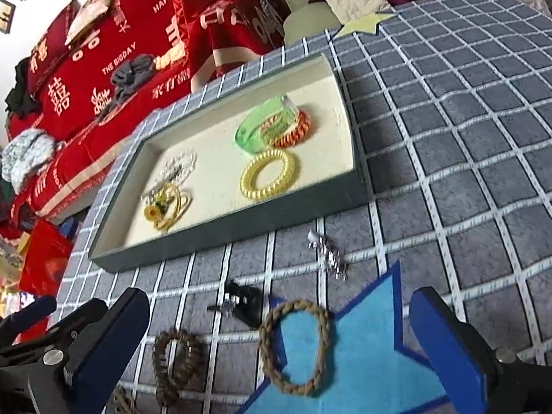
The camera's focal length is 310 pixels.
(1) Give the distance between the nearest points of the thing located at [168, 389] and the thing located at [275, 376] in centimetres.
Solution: 5 centimetres
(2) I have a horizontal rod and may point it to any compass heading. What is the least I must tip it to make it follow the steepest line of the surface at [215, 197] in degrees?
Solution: 1 deg
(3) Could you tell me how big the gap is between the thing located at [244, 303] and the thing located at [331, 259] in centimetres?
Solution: 4 centimetres
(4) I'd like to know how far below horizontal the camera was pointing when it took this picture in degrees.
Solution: 42 deg
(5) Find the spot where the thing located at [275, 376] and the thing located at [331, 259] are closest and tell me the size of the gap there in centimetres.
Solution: 3 centimetres
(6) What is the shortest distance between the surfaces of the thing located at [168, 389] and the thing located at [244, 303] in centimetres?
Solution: 2 centimetres
